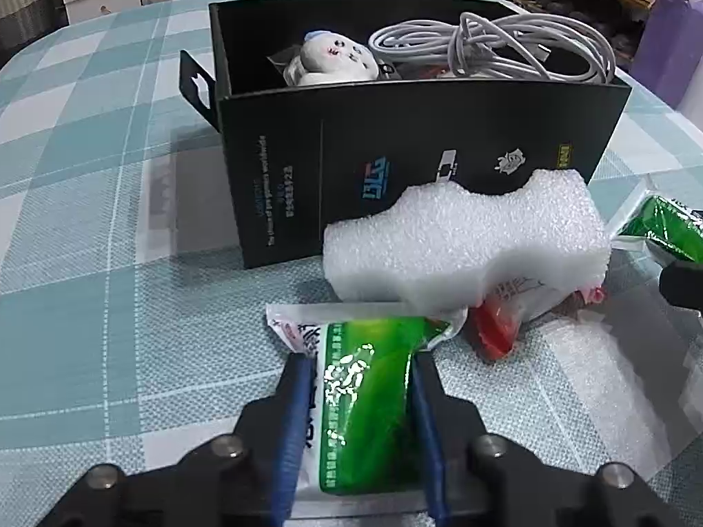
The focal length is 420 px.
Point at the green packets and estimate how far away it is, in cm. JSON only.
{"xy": [364, 405], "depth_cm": 11.3}
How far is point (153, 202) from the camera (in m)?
0.18
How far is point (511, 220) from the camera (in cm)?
12.9
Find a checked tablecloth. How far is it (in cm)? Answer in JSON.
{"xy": [41, 281], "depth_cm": 14.7}
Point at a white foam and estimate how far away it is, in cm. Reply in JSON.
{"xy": [468, 240], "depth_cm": 12.8}
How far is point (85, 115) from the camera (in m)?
0.24
